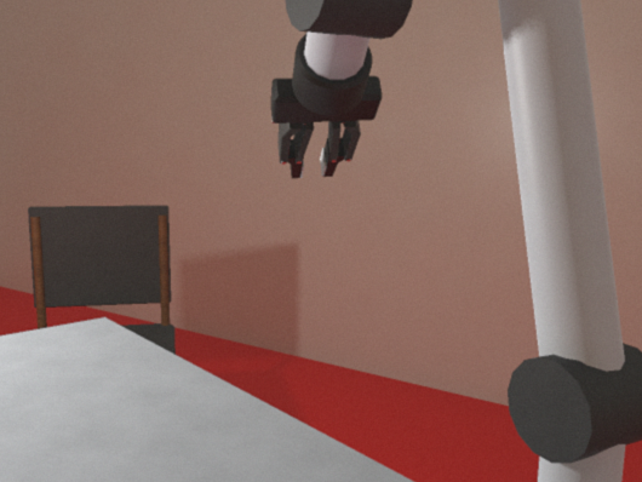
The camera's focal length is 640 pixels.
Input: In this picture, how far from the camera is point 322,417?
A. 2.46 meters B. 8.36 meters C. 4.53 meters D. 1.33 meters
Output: A.
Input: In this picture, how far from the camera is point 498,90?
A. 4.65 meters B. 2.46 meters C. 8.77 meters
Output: B.
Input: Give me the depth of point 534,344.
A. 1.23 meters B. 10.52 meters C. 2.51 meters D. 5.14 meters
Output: C.
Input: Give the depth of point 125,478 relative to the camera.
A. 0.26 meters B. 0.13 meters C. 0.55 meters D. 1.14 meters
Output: C.
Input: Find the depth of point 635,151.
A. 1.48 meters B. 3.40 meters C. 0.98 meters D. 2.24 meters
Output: D.
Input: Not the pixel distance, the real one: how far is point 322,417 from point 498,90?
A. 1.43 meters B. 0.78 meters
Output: A.
